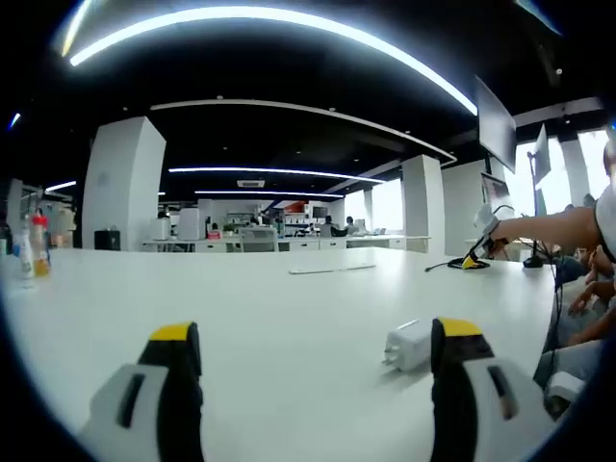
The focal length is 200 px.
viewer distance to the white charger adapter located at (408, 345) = 0.14 meters
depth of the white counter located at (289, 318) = 0.28 meters
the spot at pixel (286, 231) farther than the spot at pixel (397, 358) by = 5.52 meters
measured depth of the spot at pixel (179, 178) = 4.89 meters
